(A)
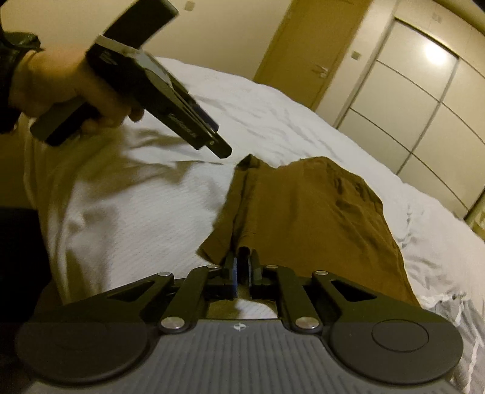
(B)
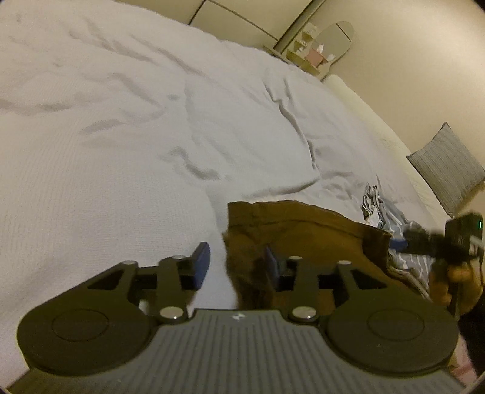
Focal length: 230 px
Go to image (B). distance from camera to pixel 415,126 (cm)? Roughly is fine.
Approx. 109 cm
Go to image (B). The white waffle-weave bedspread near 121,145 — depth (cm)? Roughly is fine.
Approx. 20 cm
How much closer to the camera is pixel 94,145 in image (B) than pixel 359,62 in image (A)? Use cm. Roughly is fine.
153 cm
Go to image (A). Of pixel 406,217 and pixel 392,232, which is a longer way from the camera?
Pixel 406,217
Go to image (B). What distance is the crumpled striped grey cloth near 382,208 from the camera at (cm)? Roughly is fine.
Approx. 48 cm
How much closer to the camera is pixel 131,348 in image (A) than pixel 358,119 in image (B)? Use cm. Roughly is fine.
102 cm
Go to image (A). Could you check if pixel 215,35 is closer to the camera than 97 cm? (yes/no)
No
